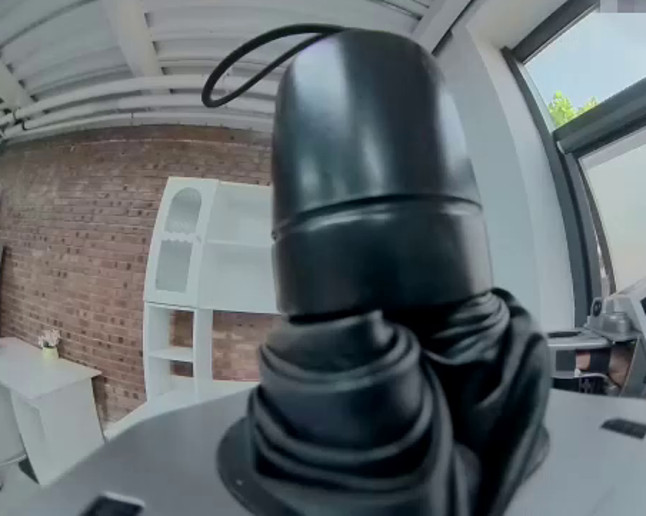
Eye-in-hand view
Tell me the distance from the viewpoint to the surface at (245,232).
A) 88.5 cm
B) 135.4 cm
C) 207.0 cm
B) 135.4 cm
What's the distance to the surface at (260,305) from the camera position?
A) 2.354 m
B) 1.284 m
B) 1.284 m
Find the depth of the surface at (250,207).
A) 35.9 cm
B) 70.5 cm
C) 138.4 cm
C) 138.4 cm
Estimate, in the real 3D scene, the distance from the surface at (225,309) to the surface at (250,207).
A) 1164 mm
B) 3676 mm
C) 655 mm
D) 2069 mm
C) 655 mm
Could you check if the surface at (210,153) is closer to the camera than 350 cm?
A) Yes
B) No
A) Yes
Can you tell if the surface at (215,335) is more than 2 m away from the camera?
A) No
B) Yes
A) No
